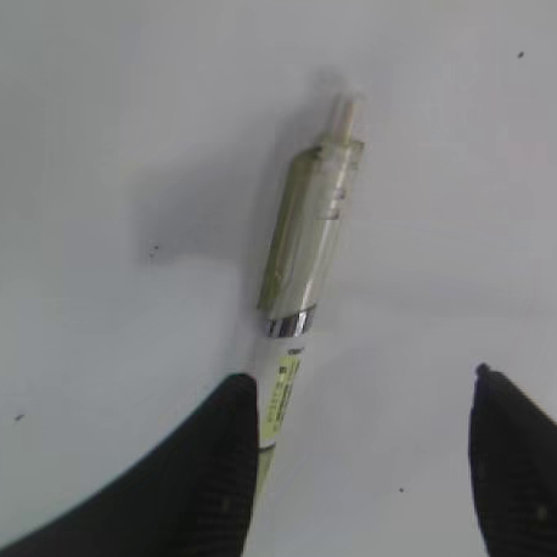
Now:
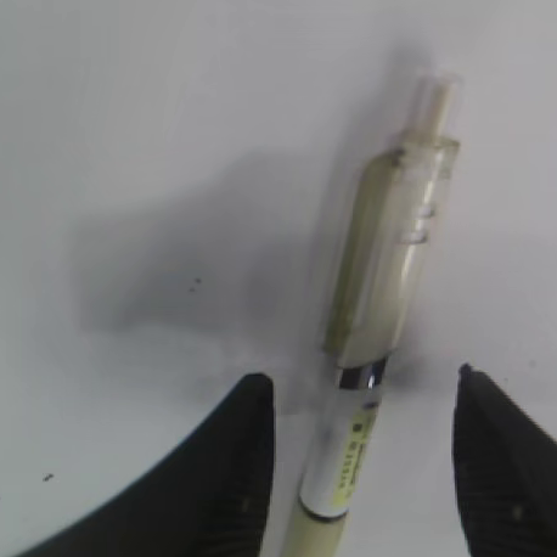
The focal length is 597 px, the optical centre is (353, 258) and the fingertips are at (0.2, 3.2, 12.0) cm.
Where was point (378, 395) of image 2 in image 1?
[302, 342]
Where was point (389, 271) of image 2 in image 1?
[310, 241]
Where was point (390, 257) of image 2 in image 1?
[311, 229]
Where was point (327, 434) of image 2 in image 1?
[257, 376]
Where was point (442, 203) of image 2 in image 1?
[350, 189]
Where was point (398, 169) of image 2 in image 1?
[316, 161]
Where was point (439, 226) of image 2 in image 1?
[349, 205]
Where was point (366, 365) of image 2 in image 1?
[292, 316]
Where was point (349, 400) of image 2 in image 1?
[277, 347]
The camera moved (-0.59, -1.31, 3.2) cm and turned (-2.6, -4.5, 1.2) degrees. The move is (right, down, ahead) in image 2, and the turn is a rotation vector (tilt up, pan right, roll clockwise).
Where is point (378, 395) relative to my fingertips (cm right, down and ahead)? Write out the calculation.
Match in image 1: (302, 342)
Lens distortion: small
Without the rotation = (302, 342) rotated by (2.6, 4.5, -1.2) degrees = (351, 315)
Shift in y = 315 - 395 = -80 px
Pixels from centre = 315 - 258 = 57 px
Depth = (focal length * move down - pixels from centre * move ahead) / shift = (597 * (-1.31) - 57 * 3.2) / (-80) = (-782.07 - 182.4) / (-80) = -964.47 / (-80) = 12.1 cm
Right of the camera = (x - centre x) * depth / focal length = (378 - 353) * 12.1 / 597 = 0.5 cm
Down from the camera = (y - centre y) * depth / focal length = (395 - 258) * 12.1 / 597 = 2.8 cm
Offset = (right, down, depth) - fingertips = (0.5, 2.8, 12.1) - (0.2, 3.2, 12.0) = (0.3, -0.4, 0.1) cm
Between the fingers? yes
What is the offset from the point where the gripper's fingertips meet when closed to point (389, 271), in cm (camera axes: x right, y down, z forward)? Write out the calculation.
Match in image 1: (310, 241)
Lens distortion: small
Without the rotation = (310, 241) rotated by (2.6, 4.5, -1.2) degrees = (356, 214)
Shift in y = 214 - 271 = -57 px
Pixels from centre = 214 - 258 = -44 px
Depth = (focal length * move down - pixels from centre * move ahead) / shift = (597 * (-1.31) - (-44) * 3.2) / (-57) = (-782.07 - (-140.8)) / (-57) = -641.27 / (-57) = 11.3 cm
Right of the camera = (x - centre x) * depth / focal length = (389 - 353) * 11.3 / 597 = 0.7 cm
Down from the camera = (y - centre y) * depth / focal length = (271 - 258) * 11.3 / 597 = 0.2 cm
Offset = (right, down, depth) - fingertips = (0.7, 0.2, 11.3) - (0.2, 3.2, 12.0) = (0.5, -3.0, -0.7) cm
Between the fingers? no
